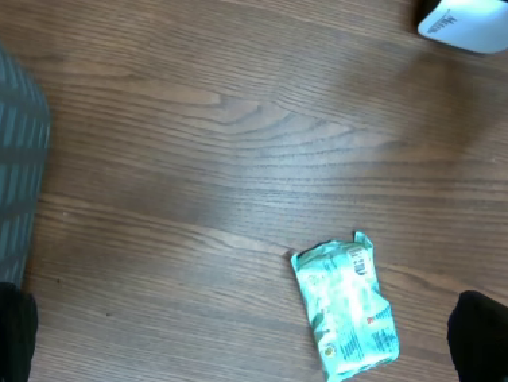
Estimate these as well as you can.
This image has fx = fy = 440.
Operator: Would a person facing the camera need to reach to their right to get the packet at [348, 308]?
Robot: No
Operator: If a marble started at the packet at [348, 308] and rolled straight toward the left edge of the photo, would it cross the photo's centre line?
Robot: Yes
